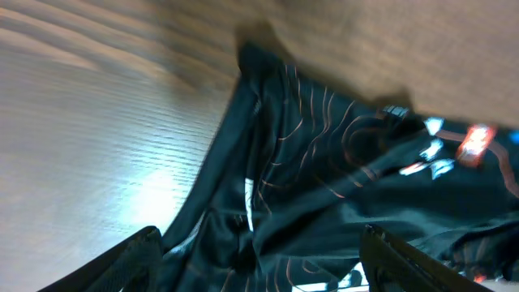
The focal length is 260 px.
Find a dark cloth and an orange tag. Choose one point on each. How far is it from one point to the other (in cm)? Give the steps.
Dark cloth: at (321, 148), depth ≈ 18.1 cm
Orange tag: at (478, 139), depth ≈ 23.5 cm
Difference in the image plane ≈ 15.5 cm
Depth difference = 23.5 − 18.1 = 5.4 cm
Straight-line distance = √(difference in the image plane² + depth difference²) = √(15.5² + 5.4²) = 16.4 cm
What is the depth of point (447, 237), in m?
0.227
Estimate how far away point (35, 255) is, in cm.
18.5
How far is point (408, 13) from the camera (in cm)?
19.4
